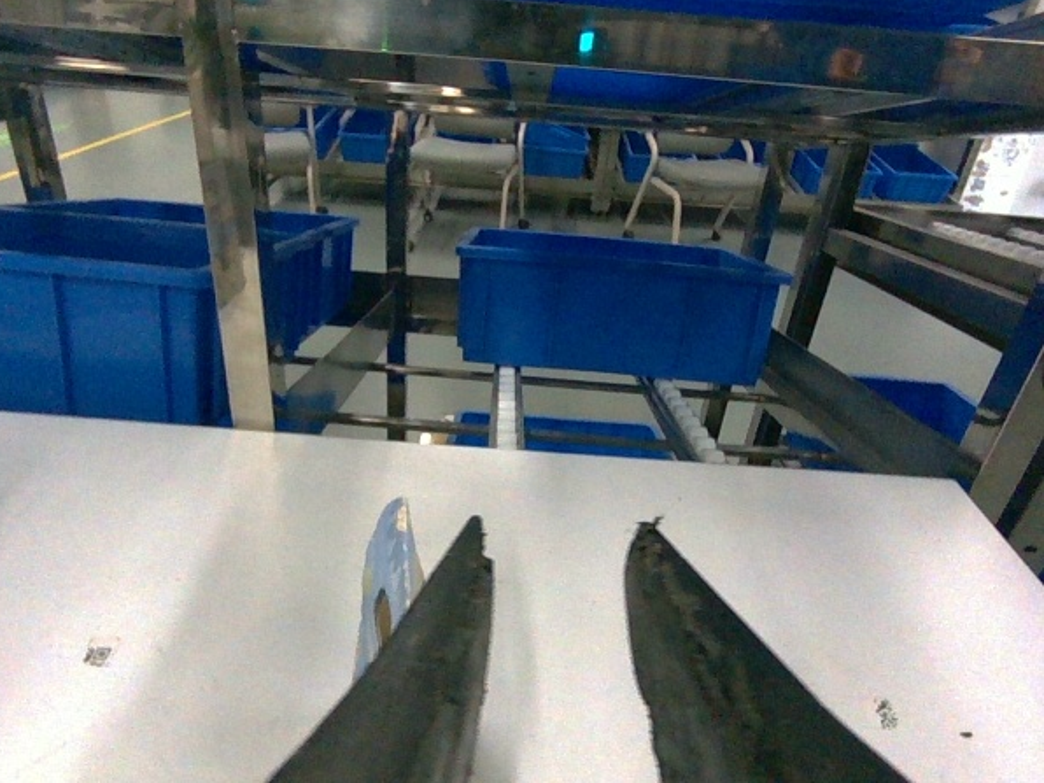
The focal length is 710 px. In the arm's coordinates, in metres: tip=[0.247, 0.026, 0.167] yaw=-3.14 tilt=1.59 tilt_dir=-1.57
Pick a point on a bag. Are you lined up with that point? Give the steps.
Bag: pixel (382, 599)
Going straight down, the gripper lands: below the image
Offset right in the image ≈ -0.052 m
Offset up in the image ≈ 0.130 m
Image right, in the arm's axes = (cos(yaw), sin(yaw)) = (cos(-3.14), sin(-3.14)) = (-1.000, -0.002)
Image up, in the arm's axes = (-sin(yaw), cos(yaw)) = (0.002, -1.000)
Move = offset right · image right + offset up · image up = -0.052 · (-1.000, -0.002) + 0.130 · (0.002, -1.000) = (0.052, -0.130) m
Goal = tip + move = (0.247, 0.026) + (0.052, -0.130) = (0.299, -0.104) m
Distance to move = √(0.052² + (-0.130)²) = 0.140 m
Lined up (within 0.02 m)? 0.140 ≥ 0.02, so no
